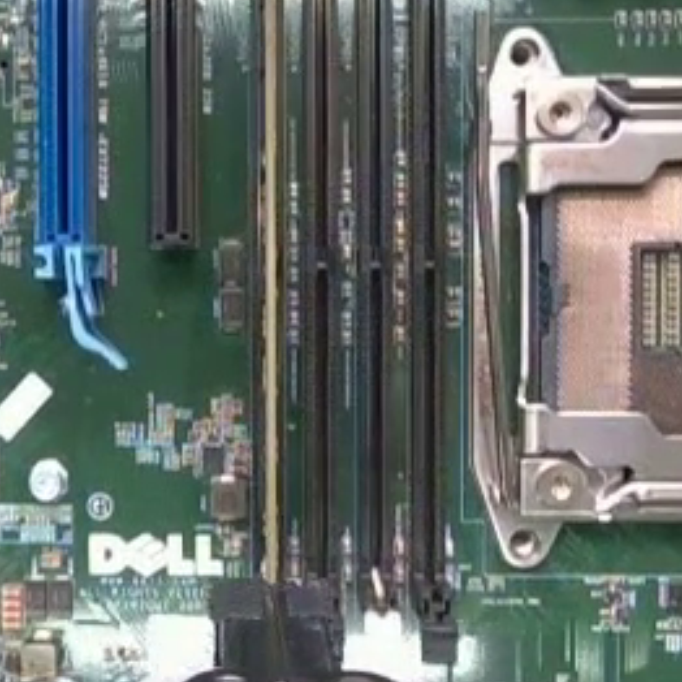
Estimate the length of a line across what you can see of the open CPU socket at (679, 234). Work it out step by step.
Physical span ≈ 8.4 cm
Endpoints: (679, 74), (679, 519)
Apparent span = 519 - 74 = 445 px
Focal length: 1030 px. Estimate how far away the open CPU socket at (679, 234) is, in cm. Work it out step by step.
Distance = focal length · physical span / apparent span = 1030 · 8.4 / 445 = 19.4 cm
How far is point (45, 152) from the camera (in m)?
0.20
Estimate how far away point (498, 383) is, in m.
0.20
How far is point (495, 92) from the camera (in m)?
0.20
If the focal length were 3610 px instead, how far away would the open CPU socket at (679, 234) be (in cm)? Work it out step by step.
Distance = focal length · physical span / apparent span = 3610 · 8.4 / 445 = 68.1 cm
